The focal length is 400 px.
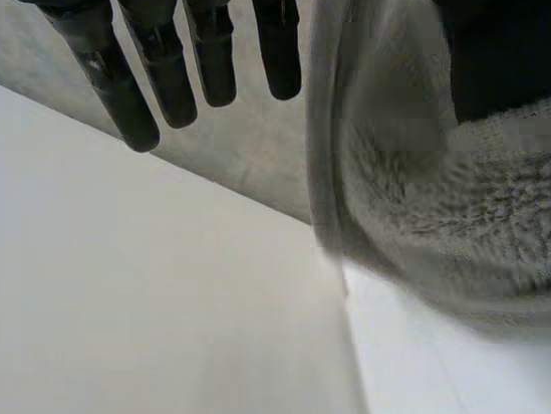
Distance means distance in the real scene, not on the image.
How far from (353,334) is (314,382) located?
6.6 cm

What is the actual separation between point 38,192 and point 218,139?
0.218 m

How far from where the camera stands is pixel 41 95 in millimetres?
487

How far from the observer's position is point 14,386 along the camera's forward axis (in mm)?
212

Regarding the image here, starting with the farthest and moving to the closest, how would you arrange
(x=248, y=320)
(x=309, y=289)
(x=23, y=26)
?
(x=23, y=26)
(x=309, y=289)
(x=248, y=320)

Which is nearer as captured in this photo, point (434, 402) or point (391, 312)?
point (434, 402)

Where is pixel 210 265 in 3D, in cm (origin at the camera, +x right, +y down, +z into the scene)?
(-6.1, 5.4, 36.7)

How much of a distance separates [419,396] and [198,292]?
18.4cm

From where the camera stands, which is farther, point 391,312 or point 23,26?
point 23,26

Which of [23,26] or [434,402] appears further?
[23,26]

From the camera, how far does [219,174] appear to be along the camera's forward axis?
0.520 metres

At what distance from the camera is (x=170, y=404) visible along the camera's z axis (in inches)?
9.46

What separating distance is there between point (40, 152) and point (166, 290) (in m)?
0.218

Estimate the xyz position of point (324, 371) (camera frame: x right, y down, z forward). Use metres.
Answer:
(0.037, 0.124, 0.298)

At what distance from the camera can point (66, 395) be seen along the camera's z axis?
0.220 meters

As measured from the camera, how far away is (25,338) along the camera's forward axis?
236mm

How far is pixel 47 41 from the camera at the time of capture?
46.1 cm

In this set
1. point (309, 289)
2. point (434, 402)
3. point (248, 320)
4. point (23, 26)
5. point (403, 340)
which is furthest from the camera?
point (23, 26)

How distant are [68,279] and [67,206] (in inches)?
3.69

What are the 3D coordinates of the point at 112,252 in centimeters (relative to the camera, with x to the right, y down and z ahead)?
(-13.6, 3.8, 33.0)

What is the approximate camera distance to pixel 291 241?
0.463 meters

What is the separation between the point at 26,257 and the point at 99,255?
0.051 metres

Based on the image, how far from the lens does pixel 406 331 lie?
265 mm
